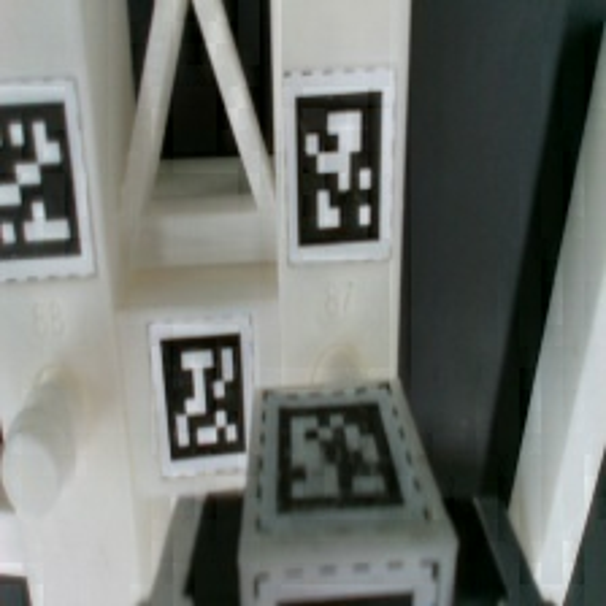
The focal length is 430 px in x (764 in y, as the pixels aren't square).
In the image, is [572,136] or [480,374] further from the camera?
[480,374]

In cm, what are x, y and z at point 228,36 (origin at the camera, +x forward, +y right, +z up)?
(10.4, -1.9, 3.6)

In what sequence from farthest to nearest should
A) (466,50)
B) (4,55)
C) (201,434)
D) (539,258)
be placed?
(539,258)
(466,50)
(201,434)
(4,55)

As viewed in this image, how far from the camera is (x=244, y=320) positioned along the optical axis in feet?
0.356

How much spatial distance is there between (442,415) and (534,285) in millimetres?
59

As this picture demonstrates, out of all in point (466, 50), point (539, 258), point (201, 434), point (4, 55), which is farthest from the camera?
point (539, 258)

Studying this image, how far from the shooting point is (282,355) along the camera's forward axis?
0.360ft

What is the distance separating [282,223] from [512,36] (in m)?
0.142

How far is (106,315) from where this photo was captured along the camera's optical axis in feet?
0.347

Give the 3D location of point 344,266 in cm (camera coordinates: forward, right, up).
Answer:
(10.6, 0.9, 0.4)

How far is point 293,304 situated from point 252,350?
1.3cm

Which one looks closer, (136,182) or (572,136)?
(136,182)

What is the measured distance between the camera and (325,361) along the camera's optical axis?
110mm

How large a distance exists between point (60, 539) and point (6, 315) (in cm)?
3.8

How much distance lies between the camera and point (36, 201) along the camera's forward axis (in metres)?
0.099

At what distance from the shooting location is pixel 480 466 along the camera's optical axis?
23.8cm

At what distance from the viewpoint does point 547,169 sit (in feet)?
0.669

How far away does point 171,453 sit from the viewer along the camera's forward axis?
0.115 meters

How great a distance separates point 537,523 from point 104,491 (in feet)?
0.659

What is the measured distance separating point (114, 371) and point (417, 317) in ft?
0.494

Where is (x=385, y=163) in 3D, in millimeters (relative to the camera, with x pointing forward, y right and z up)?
(101, 18, 18)

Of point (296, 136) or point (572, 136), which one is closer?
point (296, 136)

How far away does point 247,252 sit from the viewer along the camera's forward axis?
0.369 feet
